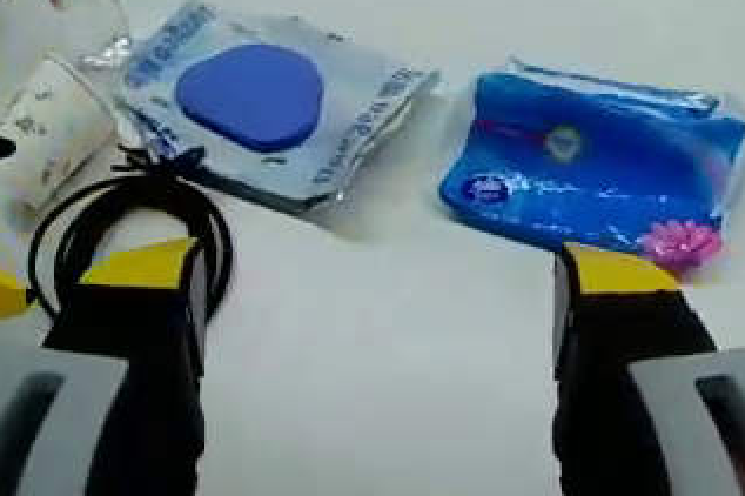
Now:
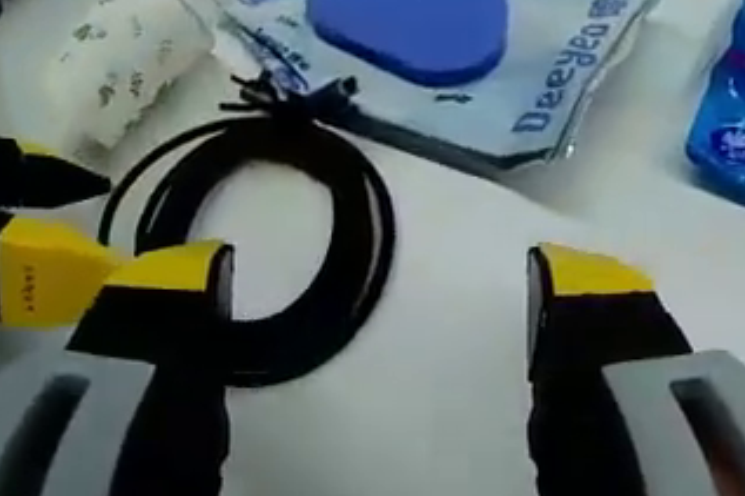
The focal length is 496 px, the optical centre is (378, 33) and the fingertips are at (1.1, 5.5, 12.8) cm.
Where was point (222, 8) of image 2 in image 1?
[113, 90]
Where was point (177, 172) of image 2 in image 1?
[80, 219]
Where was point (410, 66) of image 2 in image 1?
[246, 137]
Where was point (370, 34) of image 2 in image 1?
[220, 112]
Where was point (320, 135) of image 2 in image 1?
[181, 187]
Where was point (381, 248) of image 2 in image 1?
[221, 266]
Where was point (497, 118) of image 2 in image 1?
[303, 174]
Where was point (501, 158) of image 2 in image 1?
[302, 201]
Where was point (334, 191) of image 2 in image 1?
[190, 227]
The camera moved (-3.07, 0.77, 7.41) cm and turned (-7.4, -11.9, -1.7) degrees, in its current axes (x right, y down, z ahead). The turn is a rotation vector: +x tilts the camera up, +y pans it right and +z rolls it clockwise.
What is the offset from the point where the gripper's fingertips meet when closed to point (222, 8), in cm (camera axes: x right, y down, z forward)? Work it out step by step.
In image 1: (113, 90)
Lens distortion: too large to triangulate
Depth by eye ≈ 29.6 cm
Right of the camera ≈ -9.7 cm
Down from the camera ≈ -1.6 cm
Offset = (right, down, depth) - fingertips = (-9.7, -1.6, 29.6) - (1.1, 5.5, 12.8) = (-10.8, -7.1, 16.8) cm
Is that point where the fingertips would close? no
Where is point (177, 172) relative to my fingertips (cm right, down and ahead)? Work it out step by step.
In image 1: (80, 219)
Lens distortion: too large to triangulate
Depth by eye ≈ 19.1 cm
Right of the camera ≈ -8.5 cm
Down from the camera ≈ 5.9 cm
Offset = (right, down, depth) - fingertips = (-8.5, 5.9, 19.1) - (1.1, 5.5, 12.8) = (-9.6, 0.4, 6.3) cm
Is that point where the fingertips would close? no
